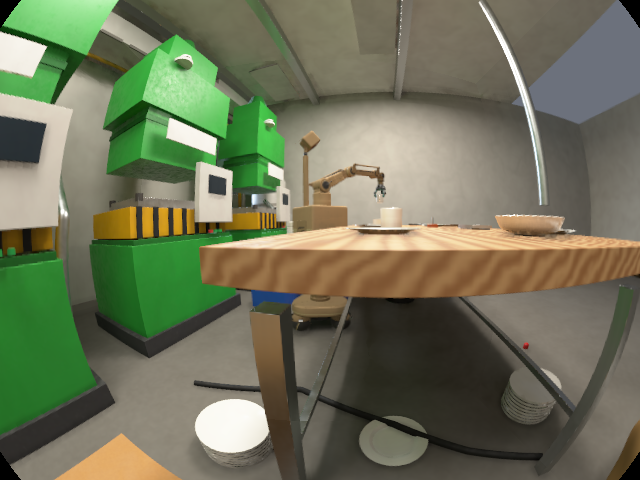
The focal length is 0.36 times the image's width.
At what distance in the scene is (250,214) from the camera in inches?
118.33

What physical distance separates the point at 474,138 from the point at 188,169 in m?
5.22

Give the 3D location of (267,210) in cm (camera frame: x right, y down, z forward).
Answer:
(-80.6, -45.3, 347.0)

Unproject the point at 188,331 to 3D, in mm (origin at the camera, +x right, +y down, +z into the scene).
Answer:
(-1109, 772, 1627)

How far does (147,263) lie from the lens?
1.30 meters

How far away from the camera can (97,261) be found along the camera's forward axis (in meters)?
1.35

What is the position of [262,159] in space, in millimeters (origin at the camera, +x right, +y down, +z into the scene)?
(-836, -1170, 3153)

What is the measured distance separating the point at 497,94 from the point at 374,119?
3.06m

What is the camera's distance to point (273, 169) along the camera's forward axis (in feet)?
10.78

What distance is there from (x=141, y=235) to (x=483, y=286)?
71.71 inches

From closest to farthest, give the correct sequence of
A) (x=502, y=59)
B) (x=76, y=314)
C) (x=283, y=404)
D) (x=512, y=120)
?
(x=283, y=404) < (x=76, y=314) < (x=502, y=59) < (x=512, y=120)

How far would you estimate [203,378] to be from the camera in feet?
3.63

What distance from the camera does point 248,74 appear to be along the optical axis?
350.6 centimetres

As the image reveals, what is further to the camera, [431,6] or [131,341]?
[431,6]

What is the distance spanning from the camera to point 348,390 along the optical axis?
1.09 m

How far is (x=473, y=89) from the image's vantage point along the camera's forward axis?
345.9 cm

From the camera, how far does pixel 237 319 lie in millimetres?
2066

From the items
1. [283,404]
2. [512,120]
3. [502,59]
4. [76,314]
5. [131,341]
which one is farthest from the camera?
[512,120]

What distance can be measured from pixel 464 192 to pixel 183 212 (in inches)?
189.34

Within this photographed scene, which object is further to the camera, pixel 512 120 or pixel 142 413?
pixel 512 120

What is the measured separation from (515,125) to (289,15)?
521.0 cm

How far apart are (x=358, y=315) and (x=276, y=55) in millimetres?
4150

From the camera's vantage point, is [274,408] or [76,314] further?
[76,314]
